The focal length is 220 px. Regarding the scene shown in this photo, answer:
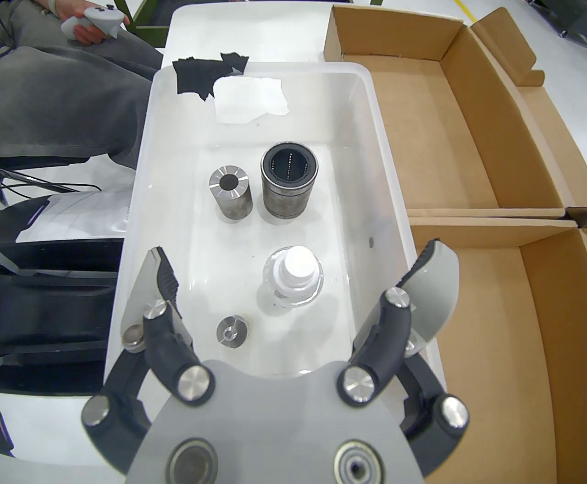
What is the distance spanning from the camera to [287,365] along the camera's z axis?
0.211 m

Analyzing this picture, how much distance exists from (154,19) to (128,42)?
1.154ft

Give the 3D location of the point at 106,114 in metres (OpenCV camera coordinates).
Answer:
(-0.353, -0.232, 0.408)

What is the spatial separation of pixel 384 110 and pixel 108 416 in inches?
15.55

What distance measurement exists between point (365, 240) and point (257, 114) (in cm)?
17.9

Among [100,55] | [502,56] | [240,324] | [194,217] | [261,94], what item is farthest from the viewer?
[100,55]

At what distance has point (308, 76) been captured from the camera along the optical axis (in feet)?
0.669

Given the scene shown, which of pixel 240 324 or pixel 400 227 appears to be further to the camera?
pixel 240 324

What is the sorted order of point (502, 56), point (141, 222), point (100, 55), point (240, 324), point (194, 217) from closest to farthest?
point (141, 222), point (240, 324), point (194, 217), point (502, 56), point (100, 55)

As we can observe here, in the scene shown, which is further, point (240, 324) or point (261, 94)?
point (261, 94)

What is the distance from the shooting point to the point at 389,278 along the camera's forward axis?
167mm

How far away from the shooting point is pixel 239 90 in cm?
21.4

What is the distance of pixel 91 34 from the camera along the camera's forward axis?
38.5 cm

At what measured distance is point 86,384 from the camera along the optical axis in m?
0.414

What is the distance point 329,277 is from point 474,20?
2.730m

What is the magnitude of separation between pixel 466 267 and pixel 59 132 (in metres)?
0.696

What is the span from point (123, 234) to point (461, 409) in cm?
58.2

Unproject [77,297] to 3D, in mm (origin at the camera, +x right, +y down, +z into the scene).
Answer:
(-490, 151, 488)

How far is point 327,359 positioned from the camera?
0.214 m

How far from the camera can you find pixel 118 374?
0.074 metres

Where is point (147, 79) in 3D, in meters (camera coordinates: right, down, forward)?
(-0.304, -0.336, 0.459)

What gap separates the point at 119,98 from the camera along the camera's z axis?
1.320ft

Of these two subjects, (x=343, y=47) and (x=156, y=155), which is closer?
(x=156, y=155)
